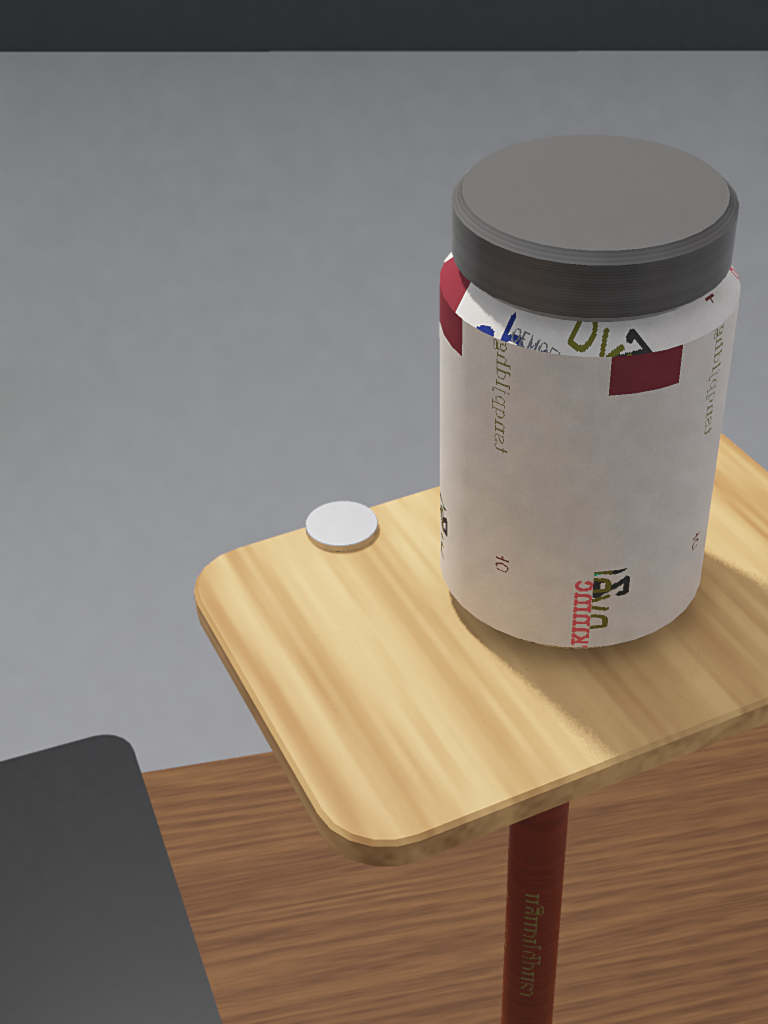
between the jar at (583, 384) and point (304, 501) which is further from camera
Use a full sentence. When the jar at (583, 384) and point (304, 501) are compared by camera distance, the farther is point (304, 501).
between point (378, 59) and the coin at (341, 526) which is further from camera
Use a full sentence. When point (378, 59) and the coin at (341, 526) are compared by camera distance, the farther is point (378, 59).
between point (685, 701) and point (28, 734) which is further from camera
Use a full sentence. When point (685, 701) and point (28, 734) are compared by camera distance, the farther is point (28, 734).
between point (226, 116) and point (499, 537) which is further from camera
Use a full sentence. When point (226, 116) and point (499, 537) are compared by camera distance, the farther is point (226, 116).
